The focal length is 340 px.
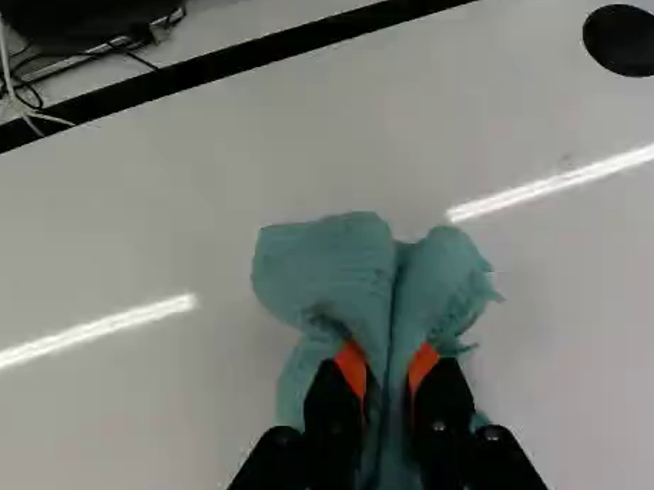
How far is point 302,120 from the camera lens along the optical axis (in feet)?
1.115

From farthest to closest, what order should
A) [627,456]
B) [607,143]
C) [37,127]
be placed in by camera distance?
[37,127], [607,143], [627,456]

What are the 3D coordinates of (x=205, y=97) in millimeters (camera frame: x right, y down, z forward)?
(-110, -136, 366)

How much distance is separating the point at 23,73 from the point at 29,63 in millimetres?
11

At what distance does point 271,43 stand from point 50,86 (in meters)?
0.216

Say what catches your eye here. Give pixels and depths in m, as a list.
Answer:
- round black disc (629, 40): 0.309 m
- towel (327, 272): 0.145 m

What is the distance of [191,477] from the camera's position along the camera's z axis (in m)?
0.245

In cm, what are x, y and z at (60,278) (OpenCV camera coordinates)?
(-21.9, 3.1, 32.3)

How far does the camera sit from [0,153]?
0.395 meters

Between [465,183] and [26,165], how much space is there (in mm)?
403

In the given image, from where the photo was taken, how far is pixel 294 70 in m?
0.361

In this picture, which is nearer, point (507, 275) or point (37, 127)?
point (507, 275)

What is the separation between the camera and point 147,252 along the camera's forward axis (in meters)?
0.318

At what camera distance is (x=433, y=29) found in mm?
352

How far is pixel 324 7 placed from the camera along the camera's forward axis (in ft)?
1.230

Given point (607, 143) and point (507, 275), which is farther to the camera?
point (607, 143)

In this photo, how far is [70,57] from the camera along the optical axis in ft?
1.270

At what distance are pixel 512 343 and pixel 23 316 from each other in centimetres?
39.7
